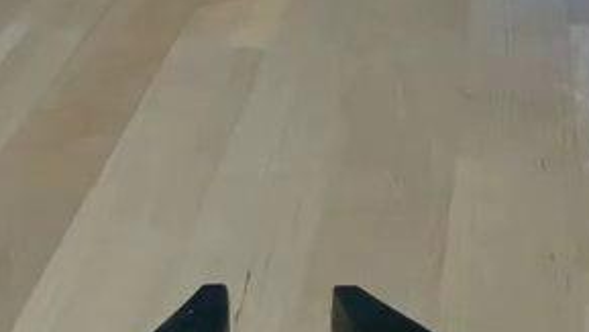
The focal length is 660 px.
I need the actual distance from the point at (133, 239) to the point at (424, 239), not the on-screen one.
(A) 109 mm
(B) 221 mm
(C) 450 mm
(A) 109 mm
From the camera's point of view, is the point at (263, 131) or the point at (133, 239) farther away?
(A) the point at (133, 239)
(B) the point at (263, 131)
(B) the point at (263, 131)
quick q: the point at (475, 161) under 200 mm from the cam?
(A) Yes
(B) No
(B) No
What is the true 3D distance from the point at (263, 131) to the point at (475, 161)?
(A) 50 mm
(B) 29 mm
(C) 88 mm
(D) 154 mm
(C) 88 mm
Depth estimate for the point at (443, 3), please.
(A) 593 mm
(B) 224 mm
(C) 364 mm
(C) 364 mm
